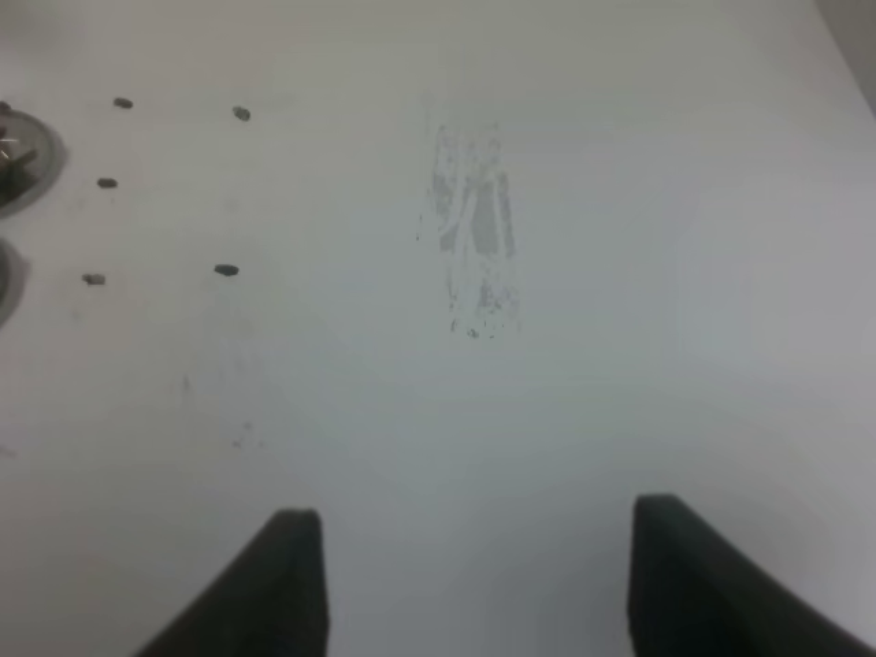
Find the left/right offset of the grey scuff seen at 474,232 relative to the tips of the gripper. Right: 2.0cm.
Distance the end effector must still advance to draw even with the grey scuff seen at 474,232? ~36.8cm.
